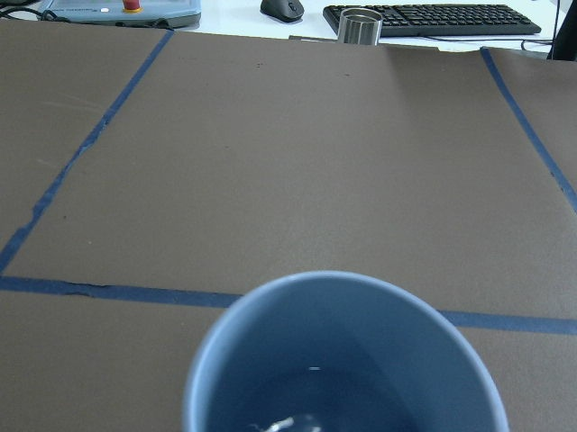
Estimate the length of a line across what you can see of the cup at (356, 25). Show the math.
Physical span ≈ 5.5 cm
Endpoints: (339, 24), (380, 27)
Apparent span = √((380 − 339)² + (27 − 24)²) = 41 px
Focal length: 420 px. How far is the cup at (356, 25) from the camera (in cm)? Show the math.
Distance = focal length × physical span / apparent span = 420 × 5.5 / 41 = 56.3 cm
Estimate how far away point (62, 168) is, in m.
0.326
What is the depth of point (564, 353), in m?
0.233
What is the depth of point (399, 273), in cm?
26.8
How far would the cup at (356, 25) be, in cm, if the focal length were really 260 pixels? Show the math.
Distance = focal length × physical span / apparent span = 260 × 5.5 / 41 = 34.9 cm
